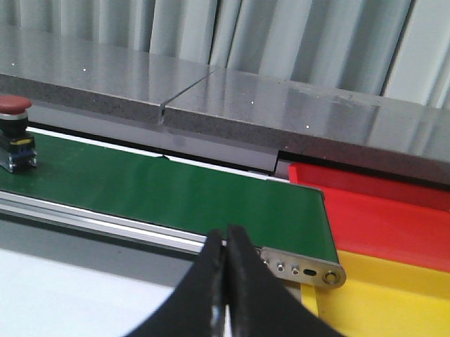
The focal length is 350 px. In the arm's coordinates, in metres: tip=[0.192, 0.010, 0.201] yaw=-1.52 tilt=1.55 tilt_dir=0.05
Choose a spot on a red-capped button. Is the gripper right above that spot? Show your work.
Red-capped button: pixel (13, 104)
Spot straight below the gripper: below the image
Error right in the image: about -0.222 m
Error up in the image: about 0.262 m
Image right, in the arm's axes = (cos(yaw), sin(yaw)) = (cos(-1.52), sin(-1.52)) = (0.051, -0.999)
Image up, in the arm's axes = (-sin(yaw), cos(yaw)) = (0.999, 0.051)
Move = error right * image right + error up * image up = -0.222 * (0.051, -0.999) + 0.262 * (0.999, 0.051) = (0.250, 0.235) m
Goal = tip + move = (0.192, 0.010) + (0.250, 0.235) = (0.442, 0.245) m
Distance to move = sqrt(0.250^2 + 0.235^2) = 0.343 m
Lined up (within 0.02 m)? 0.343 >= 0.02, so no
